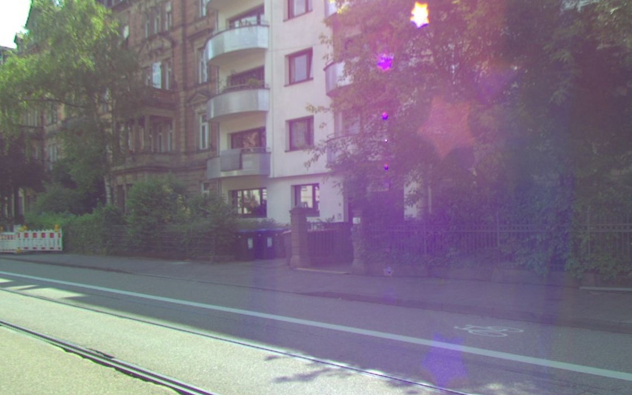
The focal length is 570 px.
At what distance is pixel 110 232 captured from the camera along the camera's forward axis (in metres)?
26.2

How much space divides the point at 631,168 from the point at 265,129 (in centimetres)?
1928

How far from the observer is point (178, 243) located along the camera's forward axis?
21.8 m

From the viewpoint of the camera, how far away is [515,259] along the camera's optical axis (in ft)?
37.7

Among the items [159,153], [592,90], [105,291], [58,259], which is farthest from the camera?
[159,153]

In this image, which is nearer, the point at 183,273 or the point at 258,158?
the point at 183,273

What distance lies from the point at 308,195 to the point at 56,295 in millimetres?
16034

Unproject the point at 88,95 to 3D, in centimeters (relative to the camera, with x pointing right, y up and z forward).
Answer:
(-1134, 498, 3027)

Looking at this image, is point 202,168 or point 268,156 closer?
point 268,156

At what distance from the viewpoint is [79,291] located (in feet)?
44.1

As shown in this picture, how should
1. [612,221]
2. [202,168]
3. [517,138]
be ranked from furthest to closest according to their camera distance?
[202,168] → [517,138] → [612,221]

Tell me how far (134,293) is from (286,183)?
1367cm

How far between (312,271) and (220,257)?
5.49 m

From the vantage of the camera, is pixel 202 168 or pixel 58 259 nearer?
pixel 58 259

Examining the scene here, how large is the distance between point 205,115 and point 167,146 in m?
4.03

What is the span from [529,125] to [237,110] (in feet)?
59.1

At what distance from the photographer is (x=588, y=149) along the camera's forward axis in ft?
33.7

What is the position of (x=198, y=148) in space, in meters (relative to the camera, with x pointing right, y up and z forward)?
(-6.35, 2.57, 32.18)

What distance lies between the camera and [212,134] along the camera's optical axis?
1224 inches

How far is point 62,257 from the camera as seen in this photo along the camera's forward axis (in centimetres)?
2743

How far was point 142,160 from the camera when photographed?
32.7 meters

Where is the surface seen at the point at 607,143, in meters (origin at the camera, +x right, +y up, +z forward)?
(5.70, 1.04, 10.54)

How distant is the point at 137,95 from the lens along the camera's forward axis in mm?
31505
